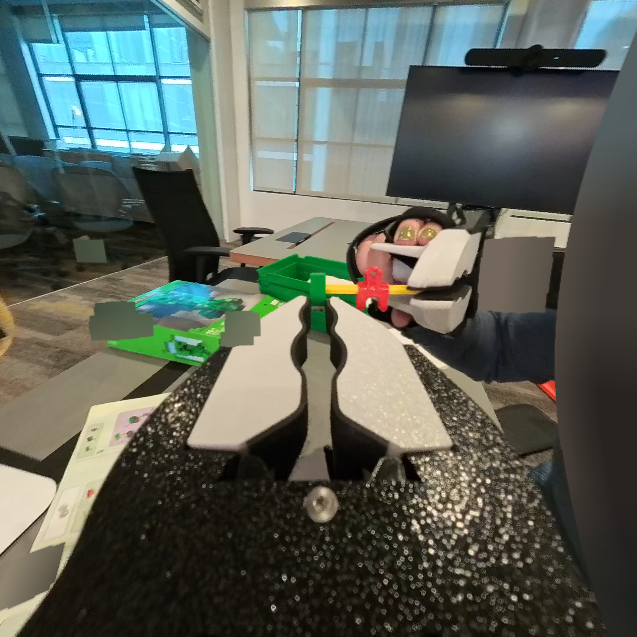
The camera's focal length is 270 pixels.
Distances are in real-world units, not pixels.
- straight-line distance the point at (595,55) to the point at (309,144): 9.6 ft.
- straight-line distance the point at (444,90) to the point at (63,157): 12.8 ft.
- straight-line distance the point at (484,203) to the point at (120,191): 12.6 ft.
